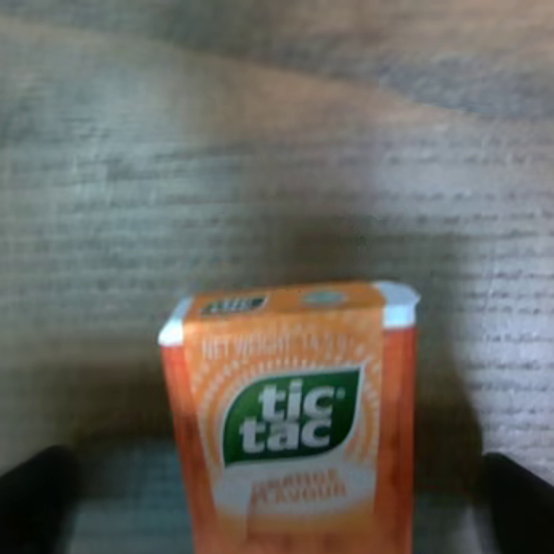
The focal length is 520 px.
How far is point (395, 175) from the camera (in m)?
0.084
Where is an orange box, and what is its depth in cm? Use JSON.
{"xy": [288, 358], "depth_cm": 7.2}
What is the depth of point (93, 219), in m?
0.085
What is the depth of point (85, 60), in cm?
7.9
